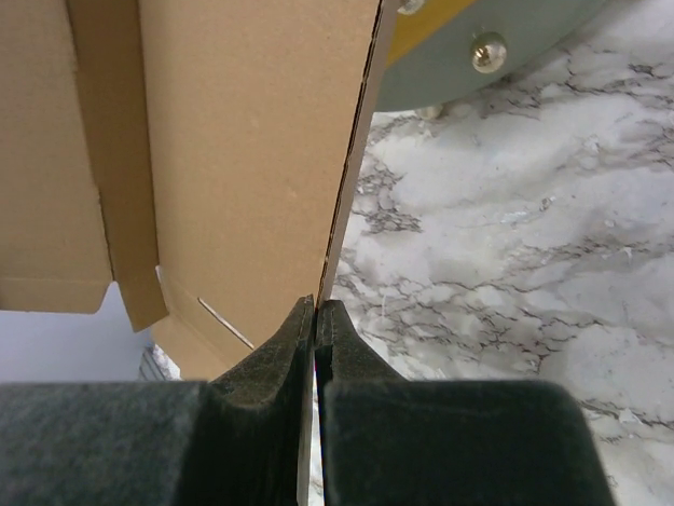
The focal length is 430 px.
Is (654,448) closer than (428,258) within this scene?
Yes

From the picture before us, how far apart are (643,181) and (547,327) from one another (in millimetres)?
101

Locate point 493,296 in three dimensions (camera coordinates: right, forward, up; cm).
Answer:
(11.1, 30.0, -3.1)

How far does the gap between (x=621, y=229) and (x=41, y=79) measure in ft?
1.001

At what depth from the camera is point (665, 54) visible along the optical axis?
239 millimetres

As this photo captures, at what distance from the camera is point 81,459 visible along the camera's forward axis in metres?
0.031

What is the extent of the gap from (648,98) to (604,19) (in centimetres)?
6.5

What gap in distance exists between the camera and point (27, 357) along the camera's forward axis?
735 mm

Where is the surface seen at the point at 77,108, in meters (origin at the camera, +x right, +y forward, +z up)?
(-0.118, 0.191, 0.066)

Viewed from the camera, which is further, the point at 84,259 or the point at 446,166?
the point at 446,166

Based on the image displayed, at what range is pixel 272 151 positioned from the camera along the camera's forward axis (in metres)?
0.165

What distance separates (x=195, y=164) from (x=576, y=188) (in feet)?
0.749

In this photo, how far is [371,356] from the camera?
3.62 inches

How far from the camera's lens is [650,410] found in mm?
222

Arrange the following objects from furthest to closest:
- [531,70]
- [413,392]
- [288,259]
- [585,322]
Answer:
[531,70] > [585,322] > [288,259] > [413,392]

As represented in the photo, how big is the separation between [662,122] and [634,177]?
0.107 feet

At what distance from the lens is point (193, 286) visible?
0.246 m

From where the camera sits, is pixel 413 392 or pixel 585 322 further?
pixel 585 322

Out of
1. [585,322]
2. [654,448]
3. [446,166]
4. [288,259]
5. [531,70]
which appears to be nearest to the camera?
[288,259]

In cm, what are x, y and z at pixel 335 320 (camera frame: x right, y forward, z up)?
(0.0, 11.8, -1.9)

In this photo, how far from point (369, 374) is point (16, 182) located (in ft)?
0.677

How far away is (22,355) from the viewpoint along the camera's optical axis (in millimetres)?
729

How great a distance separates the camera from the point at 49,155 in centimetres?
19.8
